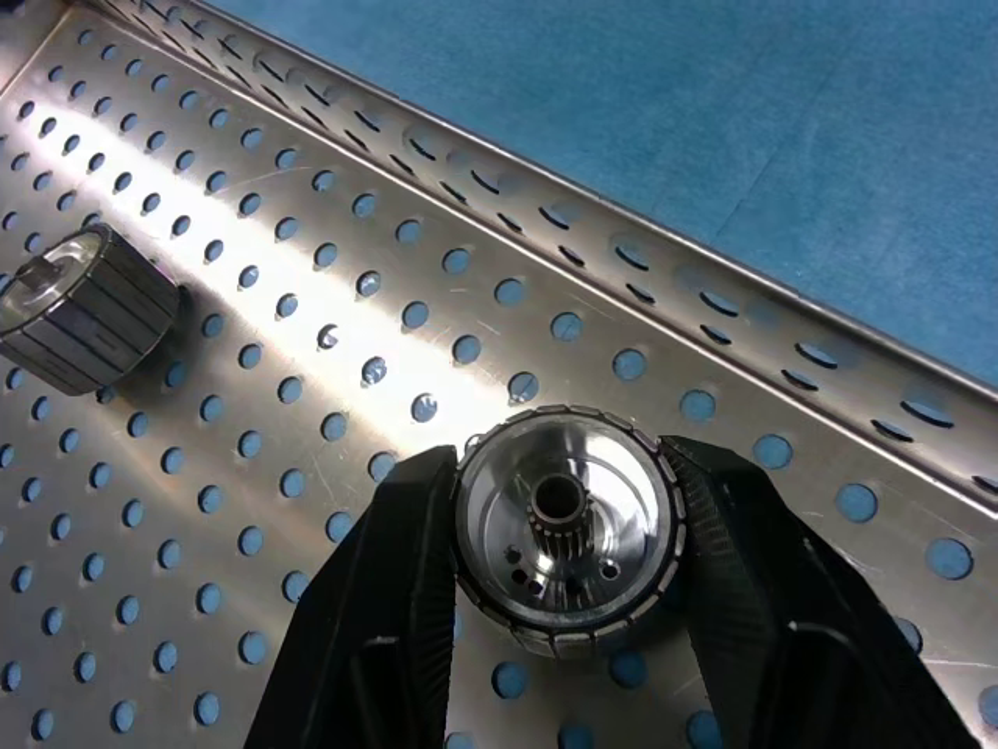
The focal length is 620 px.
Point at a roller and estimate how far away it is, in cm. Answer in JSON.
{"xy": [569, 531], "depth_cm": 9.2}
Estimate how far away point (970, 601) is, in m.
0.104
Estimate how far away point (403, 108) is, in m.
0.155
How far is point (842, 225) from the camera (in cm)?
13.2
